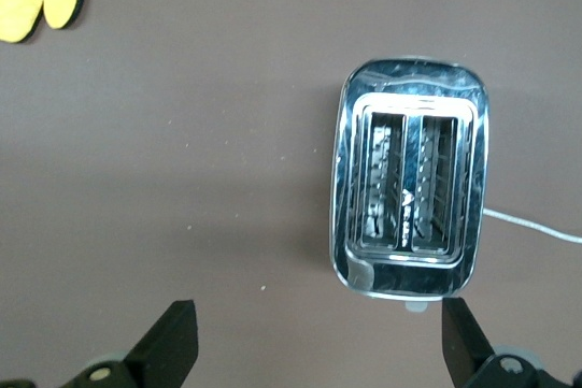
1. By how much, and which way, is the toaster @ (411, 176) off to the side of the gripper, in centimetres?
Right: 7.8 cm.
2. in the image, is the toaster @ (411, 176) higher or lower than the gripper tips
Higher.
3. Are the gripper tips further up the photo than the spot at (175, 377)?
Yes.
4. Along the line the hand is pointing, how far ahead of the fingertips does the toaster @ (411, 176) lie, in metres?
0.256 m.
